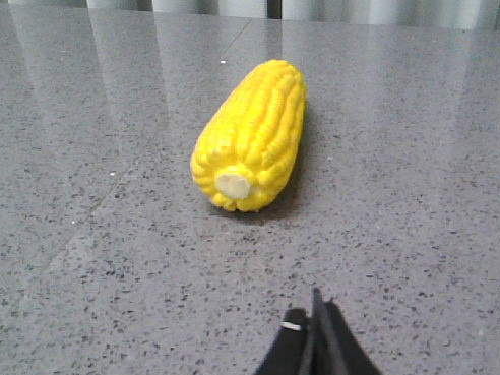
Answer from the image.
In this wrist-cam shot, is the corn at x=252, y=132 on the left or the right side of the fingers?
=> left
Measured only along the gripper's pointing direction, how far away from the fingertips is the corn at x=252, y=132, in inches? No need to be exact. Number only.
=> 6
